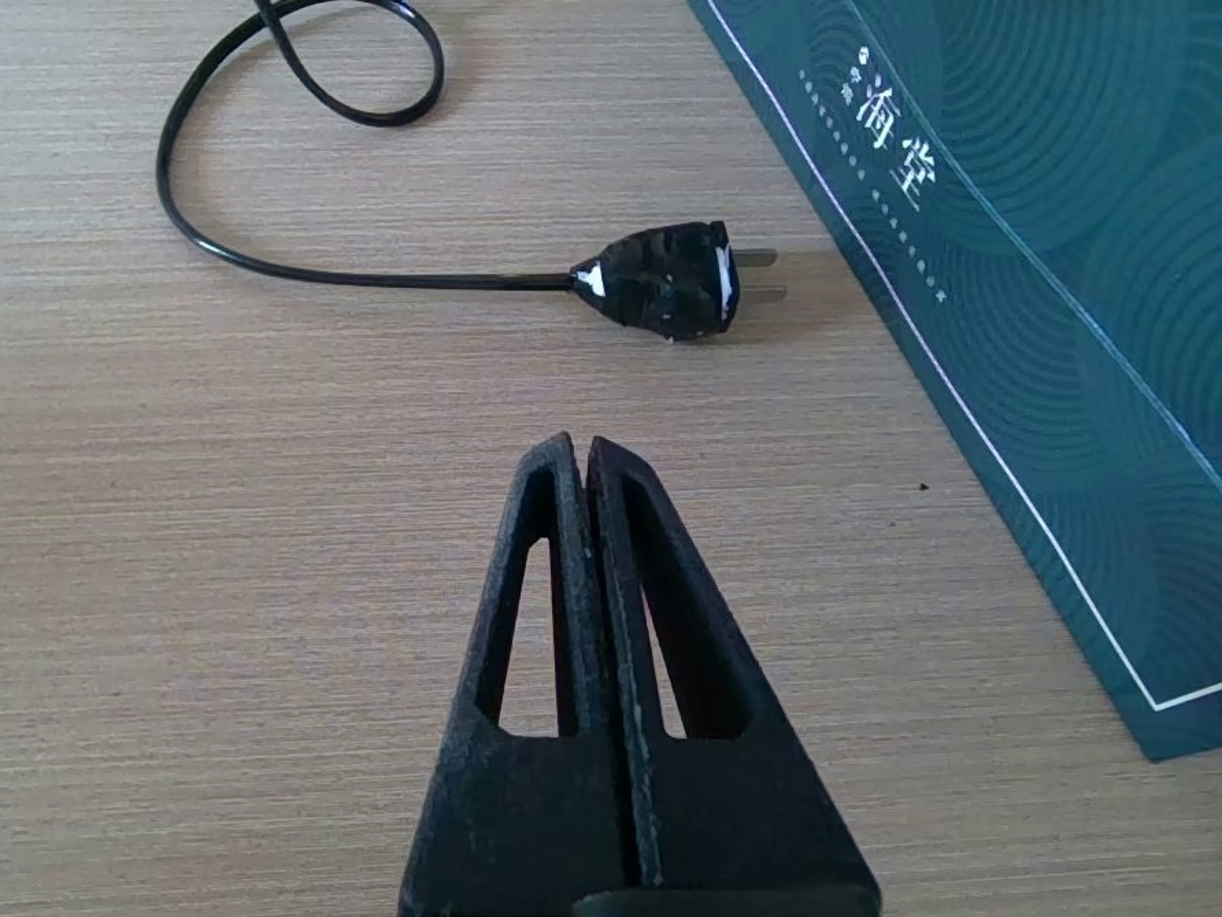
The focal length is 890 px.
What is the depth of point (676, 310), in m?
0.26
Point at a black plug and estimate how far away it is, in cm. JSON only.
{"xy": [659, 283], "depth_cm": 25.5}
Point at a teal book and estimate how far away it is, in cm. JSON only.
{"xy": [1085, 166], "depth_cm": 20.4}
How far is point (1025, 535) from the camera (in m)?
0.25
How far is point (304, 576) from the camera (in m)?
0.23
